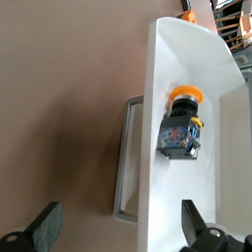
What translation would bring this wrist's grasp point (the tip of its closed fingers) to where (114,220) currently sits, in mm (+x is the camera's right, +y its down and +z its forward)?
(-24, 148, 291)

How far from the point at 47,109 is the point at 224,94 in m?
0.323

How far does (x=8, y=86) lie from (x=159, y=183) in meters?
0.257

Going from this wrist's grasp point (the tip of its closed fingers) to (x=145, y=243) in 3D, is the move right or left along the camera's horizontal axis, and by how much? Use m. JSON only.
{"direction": "right", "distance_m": 0.019}

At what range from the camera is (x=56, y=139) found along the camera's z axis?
1.181 feet

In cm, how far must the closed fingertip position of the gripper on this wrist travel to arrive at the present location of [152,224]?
4.9

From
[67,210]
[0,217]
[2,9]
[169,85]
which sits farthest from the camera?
[67,210]

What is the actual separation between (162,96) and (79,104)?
217mm

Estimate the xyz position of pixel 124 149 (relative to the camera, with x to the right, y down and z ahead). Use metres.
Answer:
(-0.003, 0.055, 0.477)

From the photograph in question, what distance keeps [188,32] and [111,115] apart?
26.6cm

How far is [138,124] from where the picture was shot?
501 millimetres

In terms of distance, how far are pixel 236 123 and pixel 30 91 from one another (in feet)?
1.169

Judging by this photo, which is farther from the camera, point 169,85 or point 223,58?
point 223,58

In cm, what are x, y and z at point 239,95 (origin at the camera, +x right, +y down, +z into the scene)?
(20.6, -5.6, 36.0)

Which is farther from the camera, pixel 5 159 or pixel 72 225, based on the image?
pixel 72 225

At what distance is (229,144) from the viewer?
0.358 metres

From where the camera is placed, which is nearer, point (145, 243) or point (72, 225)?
point (145, 243)

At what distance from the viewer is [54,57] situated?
1.210 feet

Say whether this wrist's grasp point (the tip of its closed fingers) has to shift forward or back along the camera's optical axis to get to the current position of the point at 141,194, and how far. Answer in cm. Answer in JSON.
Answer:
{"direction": "forward", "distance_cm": 2.0}

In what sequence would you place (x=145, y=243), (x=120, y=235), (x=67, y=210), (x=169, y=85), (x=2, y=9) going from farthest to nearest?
1. (x=120, y=235)
2. (x=67, y=210)
3. (x=2, y=9)
4. (x=169, y=85)
5. (x=145, y=243)

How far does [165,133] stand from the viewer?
0.217 metres

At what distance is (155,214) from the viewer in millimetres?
198

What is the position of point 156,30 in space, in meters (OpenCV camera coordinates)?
(0.034, -0.105, 0.223)

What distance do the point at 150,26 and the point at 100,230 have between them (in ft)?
1.282

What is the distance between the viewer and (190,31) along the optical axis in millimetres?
244

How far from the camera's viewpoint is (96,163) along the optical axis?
0.426 m

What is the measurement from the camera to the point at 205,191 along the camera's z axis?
1.036 ft
